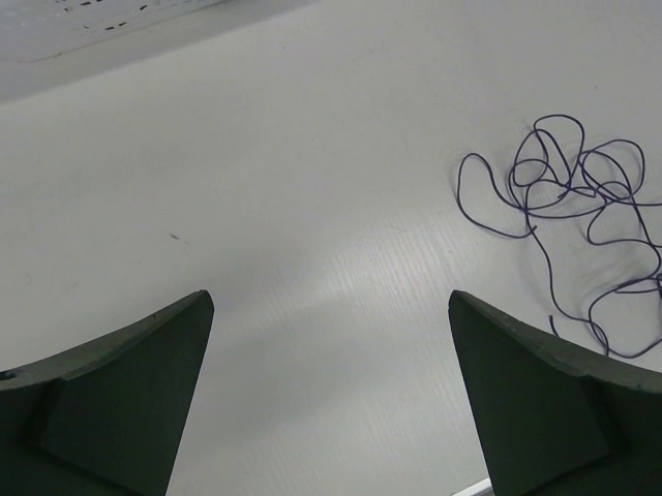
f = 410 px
[request] Pixel (58, 53) vs pixel (555, 409): how much deeper into the scene is the first?
[A] 68.5 inches
[B] 18.4 inches
[C] 9.6 inches
[D] 35.5 inches
[reply] C
[request] Kindly provide the distance between pixel (268, 315) and pixel (435, 54).
[A] 6.3 inches
[B] 2.3 inches
[C] 10.4 inches
[D] 3.8 inches
[reply] C
[request] What is the direct line distance between pixel (86, 50) and pixel (327, 310)?
[A] 5.3 inches
[B] 11.4 inches
[C] 2.4 inches
[reply] B
[request] Is pixel (435, 54) less than 30 inches from the camera?
[A] No
[B] Yes
[reply] B
[request] What's the z-distance of pixel (327, 310) from the camera?
[A] 30.0 inches
[B] 12.7 inches
[C] 19.5 inches
[reply] B
[request] does pixel (268, 315) exceed 6.9 inches in distance from the camera
[A] No
[B] Yes
[reply] B
